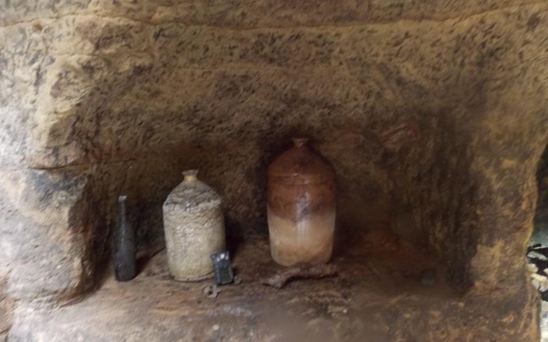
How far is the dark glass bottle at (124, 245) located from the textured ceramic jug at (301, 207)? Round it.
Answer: 0.6 m
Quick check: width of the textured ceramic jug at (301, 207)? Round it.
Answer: 0.2 m
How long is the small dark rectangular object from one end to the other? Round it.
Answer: 0.1 m
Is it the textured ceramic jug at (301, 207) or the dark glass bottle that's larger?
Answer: the textured ceramic jug
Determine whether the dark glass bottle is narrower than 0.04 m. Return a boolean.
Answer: false
